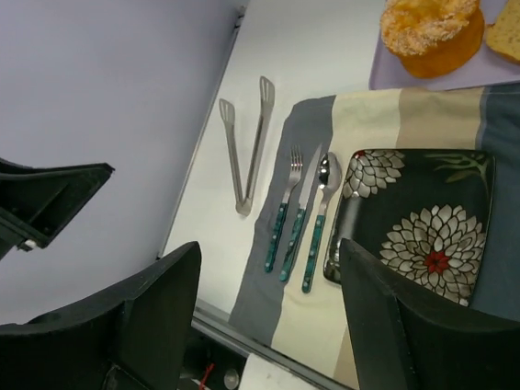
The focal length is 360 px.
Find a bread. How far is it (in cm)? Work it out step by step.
Location: (432, 23)
Edge pixels: (381, 28), (483, 28)
Apparent size = 483 - 381 = 102 px
Actual size: about 12.6 cm
Depth = focal length * actual size / apparent size = 360 * 12.6 / 102 = 44.5 cm
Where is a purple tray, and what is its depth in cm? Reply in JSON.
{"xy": [487, 69], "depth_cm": 45.9}
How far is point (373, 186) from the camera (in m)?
0.503
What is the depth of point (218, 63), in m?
0.916
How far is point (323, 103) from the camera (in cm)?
59.2
